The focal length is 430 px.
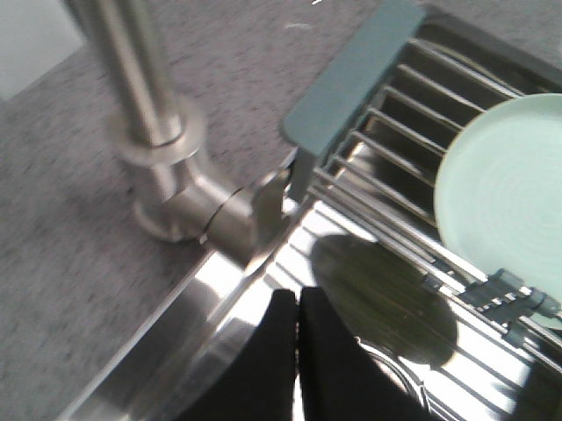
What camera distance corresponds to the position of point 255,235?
217 millimetres

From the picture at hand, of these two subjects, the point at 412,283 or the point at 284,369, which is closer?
the point at 284,369

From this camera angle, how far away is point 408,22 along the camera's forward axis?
1.207 ft

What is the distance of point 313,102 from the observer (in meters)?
0.32

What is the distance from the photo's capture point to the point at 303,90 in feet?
1.07

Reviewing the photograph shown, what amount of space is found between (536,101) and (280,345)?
0.36 metres

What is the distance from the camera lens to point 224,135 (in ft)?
0.98

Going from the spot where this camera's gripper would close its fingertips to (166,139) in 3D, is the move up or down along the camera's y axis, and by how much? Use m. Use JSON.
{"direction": "up", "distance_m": 0.053}

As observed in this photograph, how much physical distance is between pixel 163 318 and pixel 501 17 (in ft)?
1.25

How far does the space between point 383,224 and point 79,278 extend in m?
0.22

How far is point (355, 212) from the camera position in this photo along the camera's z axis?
1.166 feet

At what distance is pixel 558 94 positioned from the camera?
0.35 metres

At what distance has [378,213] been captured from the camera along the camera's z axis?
0.34m

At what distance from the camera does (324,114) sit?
316mm

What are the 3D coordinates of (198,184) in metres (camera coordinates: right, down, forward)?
(-0.035, -0.003, 0.215)

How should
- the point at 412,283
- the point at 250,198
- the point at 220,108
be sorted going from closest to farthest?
the point at 250,198, the point at 220,108, the point at 412,283

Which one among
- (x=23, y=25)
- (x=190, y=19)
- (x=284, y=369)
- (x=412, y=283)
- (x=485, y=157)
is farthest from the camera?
(x=412, y=283)

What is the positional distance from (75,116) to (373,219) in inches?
9.12

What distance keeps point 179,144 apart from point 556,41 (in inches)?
14.56

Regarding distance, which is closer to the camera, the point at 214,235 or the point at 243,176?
the point at 214,235

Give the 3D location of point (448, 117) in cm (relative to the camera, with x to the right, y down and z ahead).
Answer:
(17.7, -7.2, 42.9)

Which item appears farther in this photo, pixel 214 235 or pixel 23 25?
pixel 23 25

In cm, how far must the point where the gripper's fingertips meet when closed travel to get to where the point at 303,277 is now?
32.5

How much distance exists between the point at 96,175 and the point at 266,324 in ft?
0.69

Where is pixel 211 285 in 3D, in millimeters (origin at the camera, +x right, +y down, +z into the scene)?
(-36, 59, 269)

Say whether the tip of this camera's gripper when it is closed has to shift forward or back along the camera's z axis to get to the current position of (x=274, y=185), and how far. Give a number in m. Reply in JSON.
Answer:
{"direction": "forward", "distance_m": 0.091}

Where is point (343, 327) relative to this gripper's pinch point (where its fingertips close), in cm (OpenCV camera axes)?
(1.6, 0.0, -2.7)
